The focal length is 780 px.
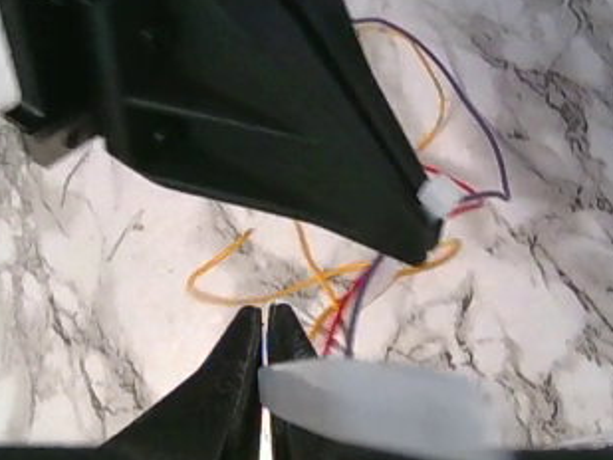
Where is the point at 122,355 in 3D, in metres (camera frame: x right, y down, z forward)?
(-0.081, 0.055, 0.338)

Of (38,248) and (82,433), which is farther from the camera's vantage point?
(38,248)

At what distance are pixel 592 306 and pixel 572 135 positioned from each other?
2.41 inches

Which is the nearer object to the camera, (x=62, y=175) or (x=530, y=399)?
(x=530, y=399)

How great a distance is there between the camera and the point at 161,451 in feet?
0.26

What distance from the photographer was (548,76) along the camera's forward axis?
286mm

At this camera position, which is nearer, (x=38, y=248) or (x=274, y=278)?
(x=274, y=278)

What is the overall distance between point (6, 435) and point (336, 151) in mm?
260

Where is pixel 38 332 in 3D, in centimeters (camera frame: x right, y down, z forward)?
(-12.8, 4.9, 36.8)

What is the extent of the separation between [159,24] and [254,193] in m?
0.05

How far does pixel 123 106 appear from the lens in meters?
0.18

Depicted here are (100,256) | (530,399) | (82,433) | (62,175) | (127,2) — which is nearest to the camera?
(127,2)

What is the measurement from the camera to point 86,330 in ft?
1.16

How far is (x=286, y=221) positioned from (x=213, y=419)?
23.2 centimetres

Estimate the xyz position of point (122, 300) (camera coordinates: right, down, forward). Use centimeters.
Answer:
(-8.3, 3.2, 34.9)

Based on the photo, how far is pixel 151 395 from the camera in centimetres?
32.4

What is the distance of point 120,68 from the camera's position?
178 millimetres

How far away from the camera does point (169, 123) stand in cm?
19.6

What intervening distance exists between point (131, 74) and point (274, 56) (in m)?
0.04

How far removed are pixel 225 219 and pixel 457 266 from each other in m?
0.11

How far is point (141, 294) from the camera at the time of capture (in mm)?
344

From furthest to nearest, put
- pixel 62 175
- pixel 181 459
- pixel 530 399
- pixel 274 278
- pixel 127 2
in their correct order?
pixel 62 175 > pixel 274 278 > pixel 530 399 > pixel 127 2 > pixel 181 459

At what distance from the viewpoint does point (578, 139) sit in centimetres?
27.3
